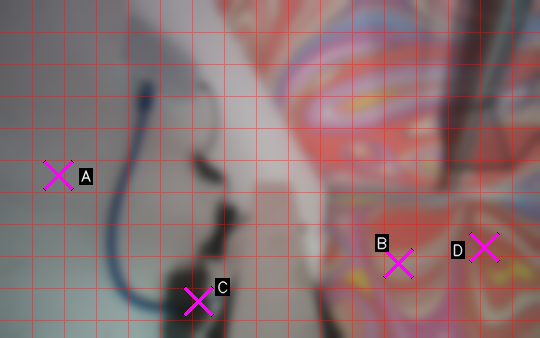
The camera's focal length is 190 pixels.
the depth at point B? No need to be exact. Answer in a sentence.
It's about 0.68 meters away.
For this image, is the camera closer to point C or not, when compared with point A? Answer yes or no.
No
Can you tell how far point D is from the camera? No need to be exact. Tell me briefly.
0.59 meters or so.
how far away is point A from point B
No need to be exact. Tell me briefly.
roughly 0.88 meters
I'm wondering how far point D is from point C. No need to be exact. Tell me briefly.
Somewhere around 0.84 meters.
